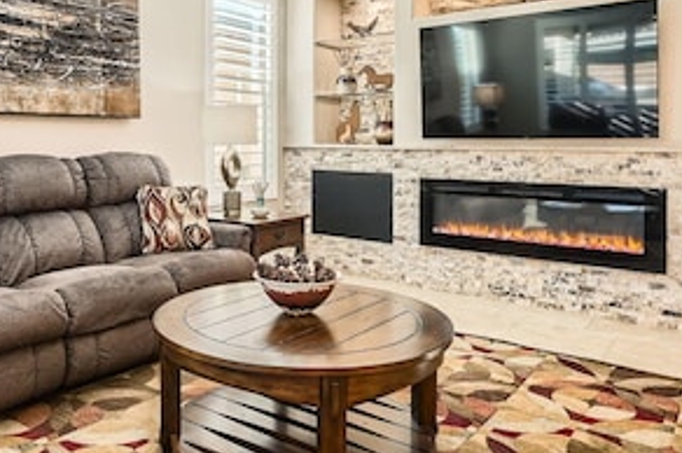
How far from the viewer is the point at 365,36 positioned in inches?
239

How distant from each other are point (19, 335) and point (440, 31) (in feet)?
13.1

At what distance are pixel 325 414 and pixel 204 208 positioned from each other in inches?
91.2

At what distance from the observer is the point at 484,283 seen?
17.5ft

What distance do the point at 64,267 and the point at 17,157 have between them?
67cm

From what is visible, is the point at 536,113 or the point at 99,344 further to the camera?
the point at 536,113

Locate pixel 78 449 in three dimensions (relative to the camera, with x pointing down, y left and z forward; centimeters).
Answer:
(83, 101, 245)

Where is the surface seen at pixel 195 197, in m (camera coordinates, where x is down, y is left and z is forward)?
(-0.20, 0.96, 4.11)

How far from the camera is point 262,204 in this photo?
5052 mm

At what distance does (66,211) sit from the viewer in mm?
3582

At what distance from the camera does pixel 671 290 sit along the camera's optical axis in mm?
4696

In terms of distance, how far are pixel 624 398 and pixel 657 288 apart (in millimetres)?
1609

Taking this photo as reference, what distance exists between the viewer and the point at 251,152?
5.81m

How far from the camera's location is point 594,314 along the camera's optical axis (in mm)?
4959

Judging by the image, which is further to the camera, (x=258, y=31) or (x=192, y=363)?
(x=258, y=31)

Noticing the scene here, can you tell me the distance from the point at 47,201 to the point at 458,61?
334 cm

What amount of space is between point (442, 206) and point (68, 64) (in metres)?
3.12

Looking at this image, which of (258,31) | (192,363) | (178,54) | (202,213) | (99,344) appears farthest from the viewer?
(258,31)

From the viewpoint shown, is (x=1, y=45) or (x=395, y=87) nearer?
(x=1, y=45)

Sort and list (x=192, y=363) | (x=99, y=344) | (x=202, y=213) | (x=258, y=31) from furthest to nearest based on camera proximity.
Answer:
(x=258, y=31) > (x=202, y=213) > (x=99, y=344) > (x=192, y=363)

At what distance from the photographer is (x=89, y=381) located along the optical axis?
3.08 m

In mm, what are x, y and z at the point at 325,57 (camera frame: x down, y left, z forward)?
(-1663, 169, 6202)

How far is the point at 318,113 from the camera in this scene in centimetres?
614
